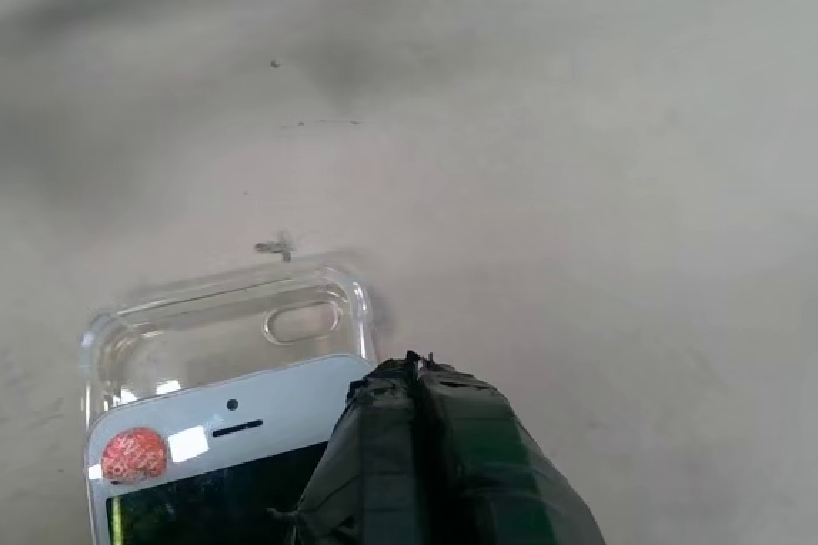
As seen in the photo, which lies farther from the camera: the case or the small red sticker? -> The case.
